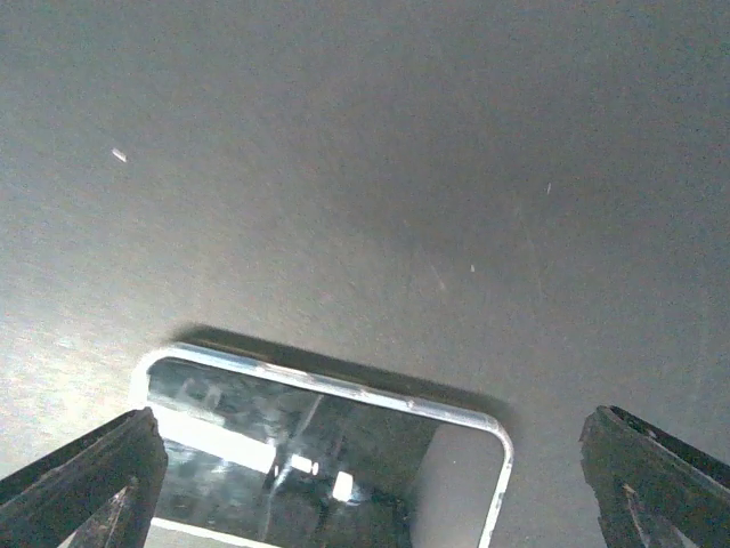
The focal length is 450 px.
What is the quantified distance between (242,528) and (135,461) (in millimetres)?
130

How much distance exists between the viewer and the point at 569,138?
0.167 meters

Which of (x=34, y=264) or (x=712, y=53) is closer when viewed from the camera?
(x=712, y=53)

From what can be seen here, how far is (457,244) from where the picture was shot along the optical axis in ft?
0.568

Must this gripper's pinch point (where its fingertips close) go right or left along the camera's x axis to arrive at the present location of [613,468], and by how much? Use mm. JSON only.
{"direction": "right", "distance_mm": 45}

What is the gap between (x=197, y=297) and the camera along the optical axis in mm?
181

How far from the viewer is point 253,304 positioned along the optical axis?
0.589 ft

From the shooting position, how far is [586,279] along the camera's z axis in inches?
6.79

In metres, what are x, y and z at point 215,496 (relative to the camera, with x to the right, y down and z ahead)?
(-0.062, 0.094, 0.189)

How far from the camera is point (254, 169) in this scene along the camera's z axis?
6.85 inches

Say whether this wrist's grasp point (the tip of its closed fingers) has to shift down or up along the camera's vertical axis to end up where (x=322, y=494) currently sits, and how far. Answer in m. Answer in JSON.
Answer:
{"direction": "down", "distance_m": 0.059}

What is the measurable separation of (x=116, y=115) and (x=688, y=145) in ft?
0.720

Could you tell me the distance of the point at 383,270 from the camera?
176 mm

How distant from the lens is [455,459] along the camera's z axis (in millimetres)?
182

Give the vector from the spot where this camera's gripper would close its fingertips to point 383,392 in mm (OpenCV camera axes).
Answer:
(7, 13, 83)

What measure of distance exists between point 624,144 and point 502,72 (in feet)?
0.175

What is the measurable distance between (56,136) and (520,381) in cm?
21.0

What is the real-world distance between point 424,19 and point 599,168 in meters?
0.086

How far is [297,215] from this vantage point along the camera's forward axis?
0.574ft

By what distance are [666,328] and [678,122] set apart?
3.07 inches

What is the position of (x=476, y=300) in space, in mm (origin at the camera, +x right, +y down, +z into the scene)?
(45, 10, 175)

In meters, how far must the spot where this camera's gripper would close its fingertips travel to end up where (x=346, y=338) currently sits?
0.085

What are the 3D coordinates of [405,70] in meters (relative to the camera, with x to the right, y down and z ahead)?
(0.017, -0.077, 0.167)
